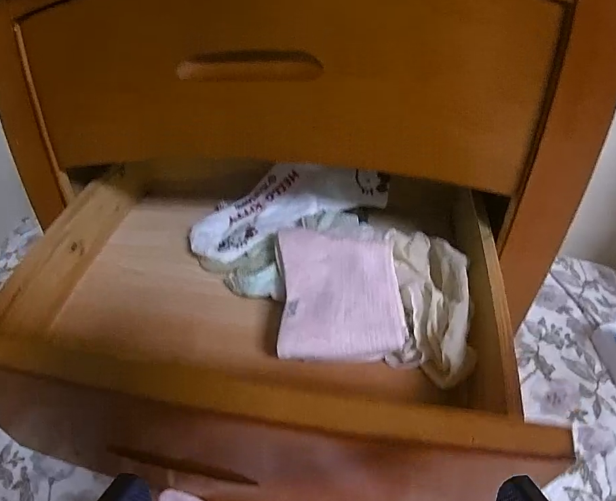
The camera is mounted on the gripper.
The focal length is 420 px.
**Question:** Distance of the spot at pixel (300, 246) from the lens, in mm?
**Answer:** Approx. 300 mm

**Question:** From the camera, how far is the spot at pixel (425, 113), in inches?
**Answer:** Approx. 10.0 in

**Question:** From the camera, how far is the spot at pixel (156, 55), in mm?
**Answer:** Approx. 255 mm

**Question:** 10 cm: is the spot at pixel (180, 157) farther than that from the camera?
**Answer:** Yes

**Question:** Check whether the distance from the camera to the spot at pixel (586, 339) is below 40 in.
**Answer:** Yes

